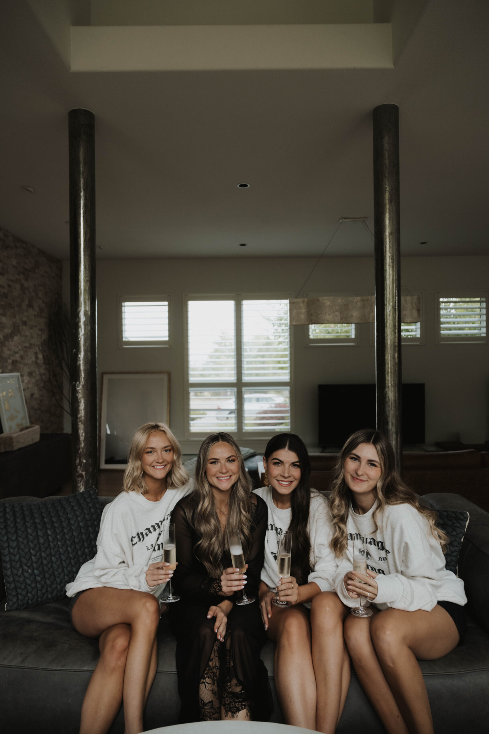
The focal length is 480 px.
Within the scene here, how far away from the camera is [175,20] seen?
2.89m

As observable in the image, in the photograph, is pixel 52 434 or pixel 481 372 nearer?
pixel 52 434

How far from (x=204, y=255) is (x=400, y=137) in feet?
13.2

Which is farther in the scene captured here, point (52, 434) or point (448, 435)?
point (448, 435)

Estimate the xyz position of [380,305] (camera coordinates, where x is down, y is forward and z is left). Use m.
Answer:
(-0.36, 2.87, -0.81)

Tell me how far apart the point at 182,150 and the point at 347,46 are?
1.41 metres

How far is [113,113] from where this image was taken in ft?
9.83

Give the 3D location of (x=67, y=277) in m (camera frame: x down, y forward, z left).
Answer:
(-1.34, 7.23, 2.65)

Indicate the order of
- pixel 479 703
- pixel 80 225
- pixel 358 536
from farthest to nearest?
pixel 80 225 > pixel 358 536 > pixel 479 703

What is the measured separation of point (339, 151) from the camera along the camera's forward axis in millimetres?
3623

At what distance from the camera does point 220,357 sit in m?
7.24

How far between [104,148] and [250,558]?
3.02m

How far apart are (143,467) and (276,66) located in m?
2.16

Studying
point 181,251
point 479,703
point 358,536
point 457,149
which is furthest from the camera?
point 181,251

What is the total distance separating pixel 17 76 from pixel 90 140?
482 mm

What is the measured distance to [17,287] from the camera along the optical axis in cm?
575

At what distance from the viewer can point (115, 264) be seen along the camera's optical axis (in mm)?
7254

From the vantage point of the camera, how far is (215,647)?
5.60 feet

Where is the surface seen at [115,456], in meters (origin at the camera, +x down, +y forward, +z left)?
(1.27, 6.86, 1.82)

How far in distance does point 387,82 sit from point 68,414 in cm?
608

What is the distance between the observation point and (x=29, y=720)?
1.67m

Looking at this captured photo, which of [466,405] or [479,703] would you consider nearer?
[479,703]

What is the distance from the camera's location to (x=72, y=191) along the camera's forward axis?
286 centimetres
